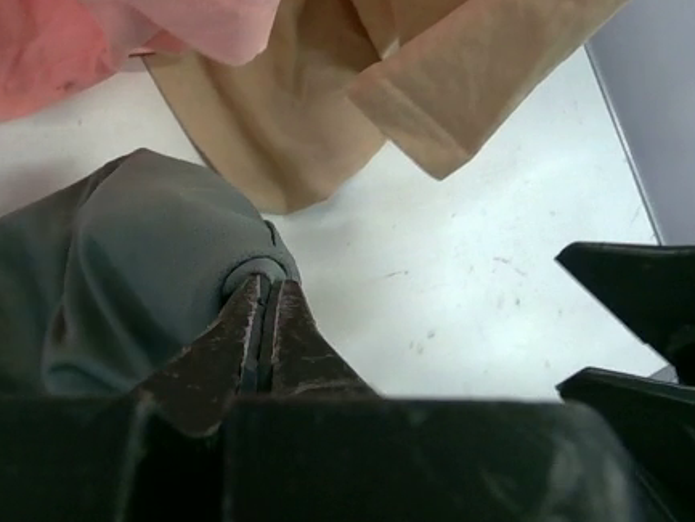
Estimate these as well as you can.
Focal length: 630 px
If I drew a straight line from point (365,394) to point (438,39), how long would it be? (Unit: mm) approximately 245 mm
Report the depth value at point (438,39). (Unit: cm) approximately 29.2 cm
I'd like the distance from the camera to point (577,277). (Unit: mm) approximately 291 mm
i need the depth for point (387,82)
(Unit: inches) approximately 12.3 in
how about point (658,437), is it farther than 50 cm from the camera no
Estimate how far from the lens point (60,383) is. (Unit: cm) approximately 21.8 cm
